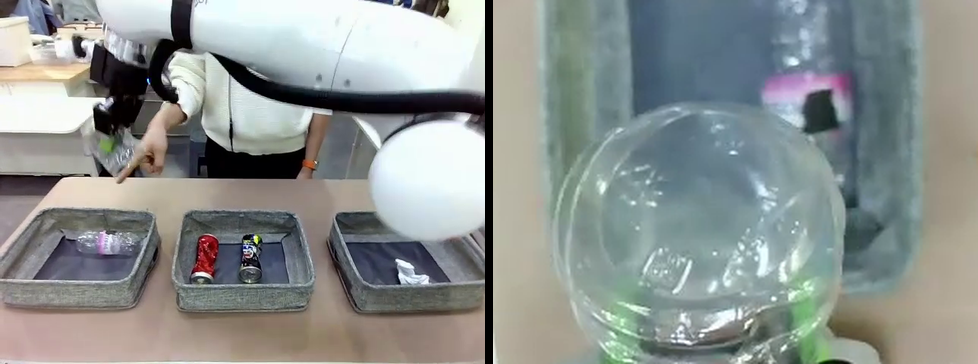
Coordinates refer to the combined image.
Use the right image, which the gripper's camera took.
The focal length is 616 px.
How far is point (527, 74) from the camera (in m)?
0.455
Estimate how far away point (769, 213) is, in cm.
10.4
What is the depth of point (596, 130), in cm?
43.4
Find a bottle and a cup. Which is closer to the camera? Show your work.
Bottle: pixel (806, 91), depth: about 35.2 cm
Cup: pixel (701, 244), depth: about 10.3 cm
Compare the depths: 10.3 < 35.2
Closer to the camera: cup
